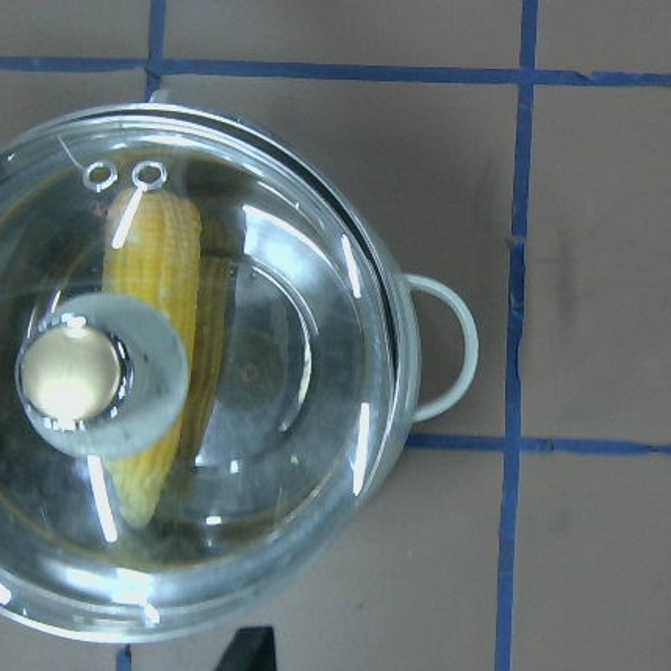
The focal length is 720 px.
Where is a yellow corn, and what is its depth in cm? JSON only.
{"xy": [150, 266], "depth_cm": 37.1}
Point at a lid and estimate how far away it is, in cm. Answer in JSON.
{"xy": [165, 371], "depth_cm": 29.7}
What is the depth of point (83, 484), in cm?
37.8
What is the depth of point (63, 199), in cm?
36.2
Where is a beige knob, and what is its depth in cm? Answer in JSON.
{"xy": [71, 366], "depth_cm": 27.4}
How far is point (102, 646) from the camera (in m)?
0.47
